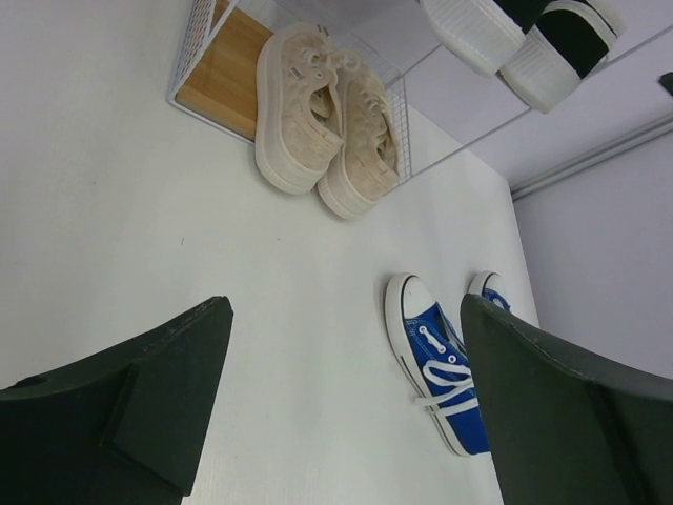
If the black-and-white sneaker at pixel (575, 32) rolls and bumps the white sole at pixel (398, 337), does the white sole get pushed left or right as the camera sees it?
left
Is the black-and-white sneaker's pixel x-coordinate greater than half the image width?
yes
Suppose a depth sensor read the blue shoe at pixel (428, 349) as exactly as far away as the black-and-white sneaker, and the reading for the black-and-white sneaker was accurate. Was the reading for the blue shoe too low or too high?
too low
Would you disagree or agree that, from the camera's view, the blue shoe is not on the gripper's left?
agree
